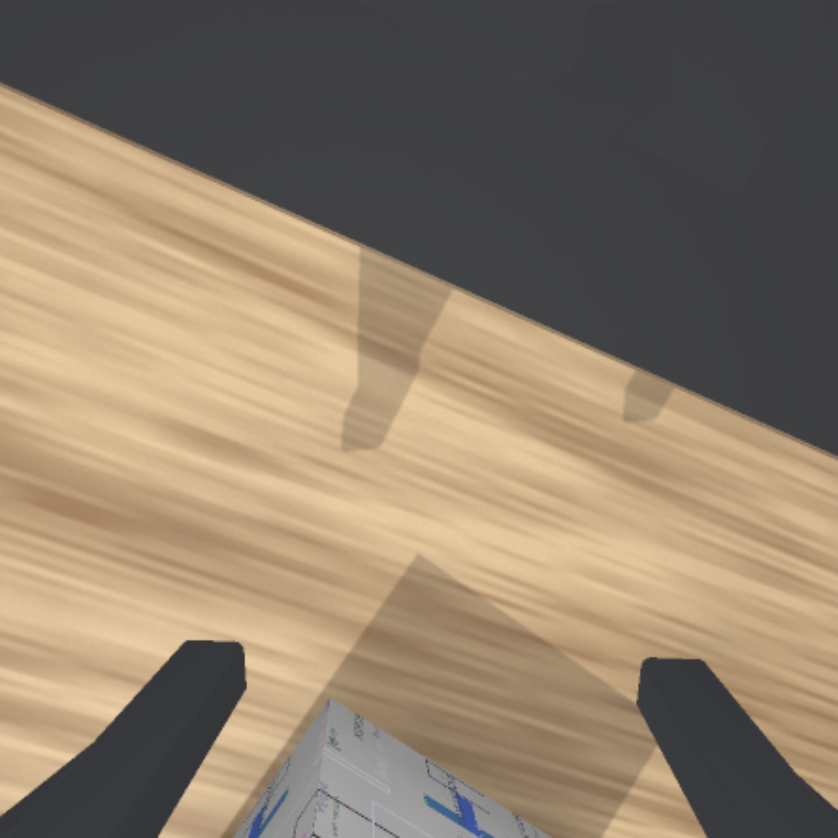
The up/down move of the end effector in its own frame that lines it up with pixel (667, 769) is 7.6 cm down.
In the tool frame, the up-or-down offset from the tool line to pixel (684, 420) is 3.1 cm up.
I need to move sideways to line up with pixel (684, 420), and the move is 7.7 cm to the right.
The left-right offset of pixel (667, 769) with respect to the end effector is 7.1 cm to the right.
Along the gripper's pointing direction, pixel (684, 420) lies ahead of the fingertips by 8.3 cm.
